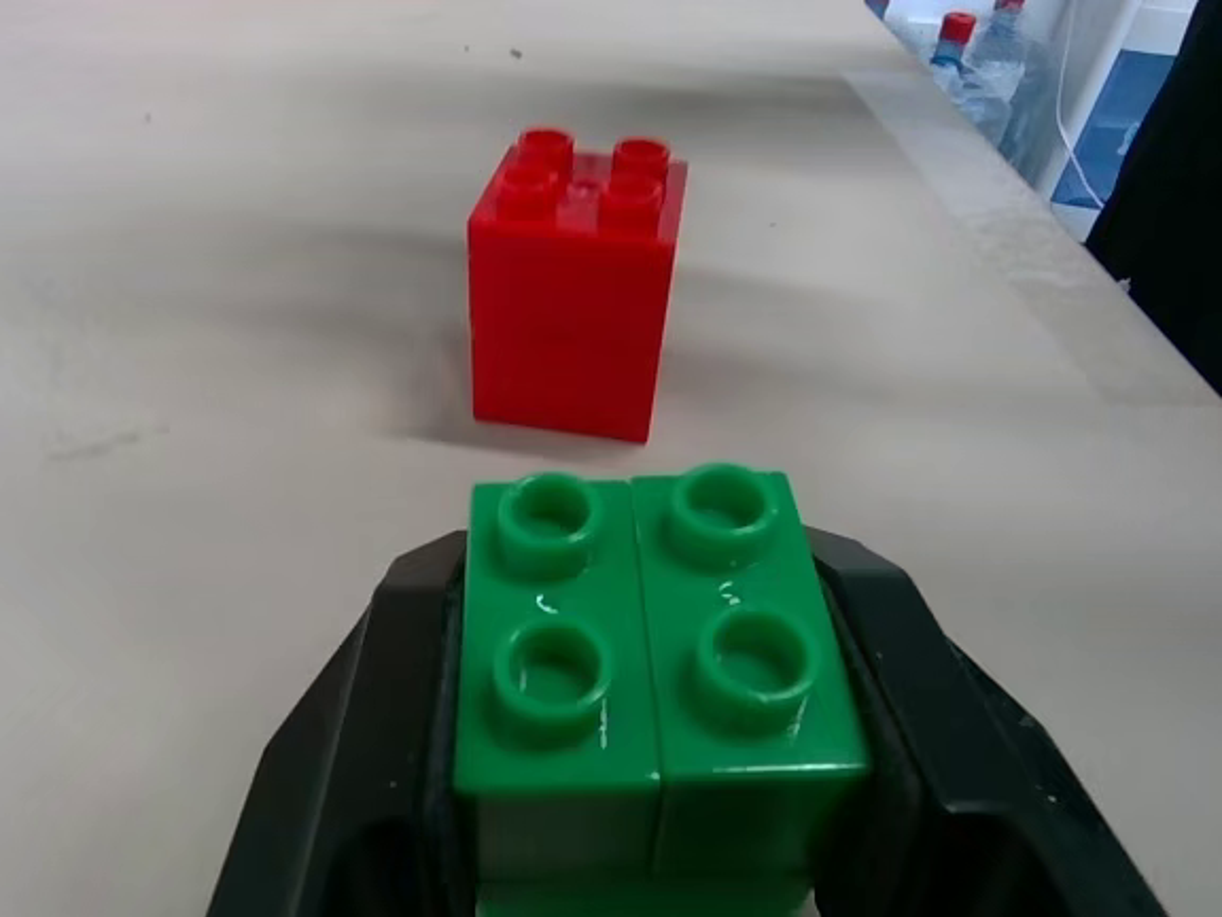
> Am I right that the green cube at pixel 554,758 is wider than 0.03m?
Nope
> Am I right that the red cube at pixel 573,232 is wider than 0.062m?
Nope
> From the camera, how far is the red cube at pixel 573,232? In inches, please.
4.6in.
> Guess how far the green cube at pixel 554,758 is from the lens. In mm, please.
The green cube at pixel 554,758 sits about 63mm away.
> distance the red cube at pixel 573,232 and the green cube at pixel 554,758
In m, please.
Roughly 0.080m.
